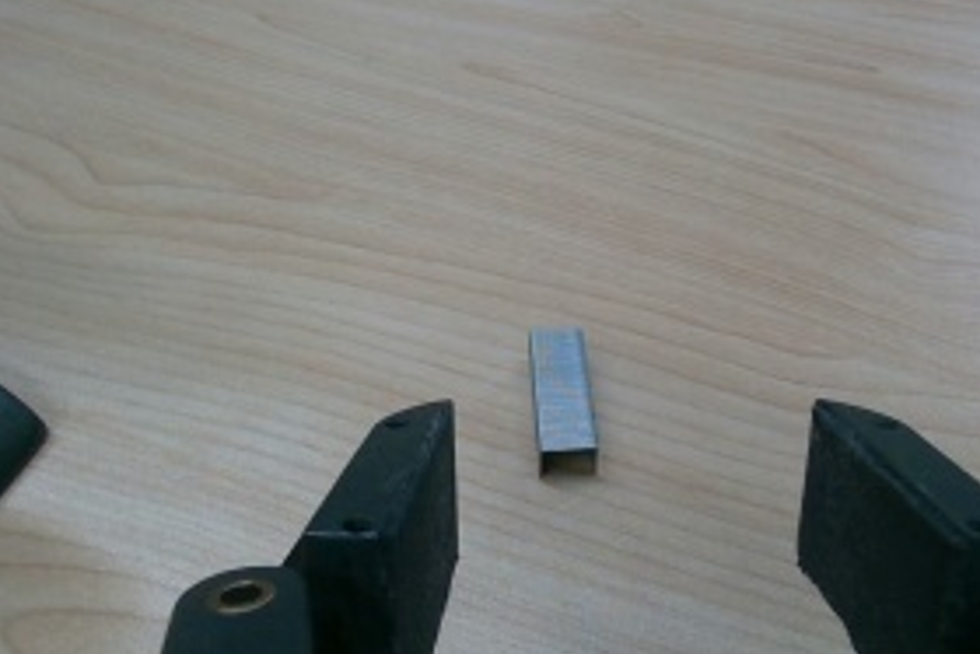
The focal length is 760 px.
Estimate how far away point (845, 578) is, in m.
0.090
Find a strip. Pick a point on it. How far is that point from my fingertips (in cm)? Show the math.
Where the fingertips would meet: pixel (625, 452), depth ≈ 11.2 cm
Strip: pixel (561, 396), depth ≈ 16.9 cm
Forward = object depth - fingertip depth = 16.9 - 11.2 = 5.7 cm
Right of the fingertips ≈ -1.0 cm
Down from the fingertips ≈ -0.9 cm
Distance = √(forward² + right² + down²) = √(5.7² + (-1.0)² + (-0.9)²) = 5.9 cm
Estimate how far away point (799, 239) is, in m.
0.220
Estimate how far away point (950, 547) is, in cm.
6.9
